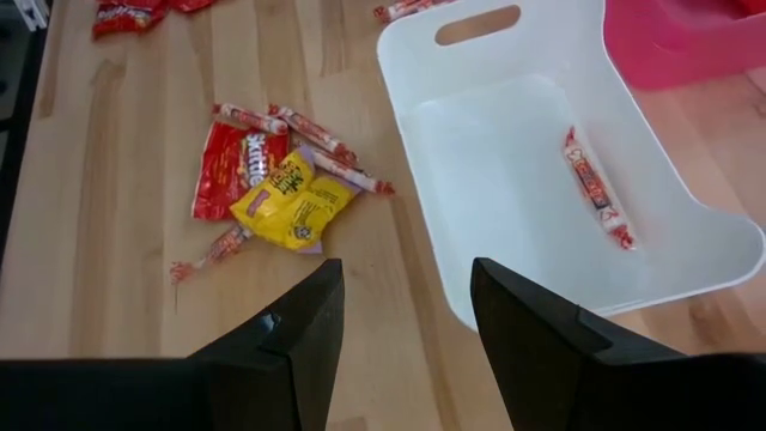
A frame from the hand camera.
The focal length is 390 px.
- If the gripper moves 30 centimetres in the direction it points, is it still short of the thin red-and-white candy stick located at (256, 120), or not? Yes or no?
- No
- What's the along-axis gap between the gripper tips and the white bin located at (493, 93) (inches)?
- Roughly 8.5 inches ahead of the tips.
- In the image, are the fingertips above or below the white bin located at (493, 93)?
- The fingertips appear below the white bin located at (493, 93) in the image.
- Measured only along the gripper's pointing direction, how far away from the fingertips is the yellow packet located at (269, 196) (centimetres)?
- Estimated 16.0 centimetres.
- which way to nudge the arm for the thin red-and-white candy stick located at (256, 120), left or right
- Left, I think.
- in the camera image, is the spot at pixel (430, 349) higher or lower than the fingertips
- The spot at pixel (430, 349) is lower in the camera image.
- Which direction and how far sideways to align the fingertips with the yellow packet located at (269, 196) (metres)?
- Around 0.088 metres to the left.
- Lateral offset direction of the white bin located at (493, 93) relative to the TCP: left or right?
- Right, judging by the image.
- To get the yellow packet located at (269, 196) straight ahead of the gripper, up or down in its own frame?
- The gripper should go down.
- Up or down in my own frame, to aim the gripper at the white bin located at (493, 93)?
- You'd move up.
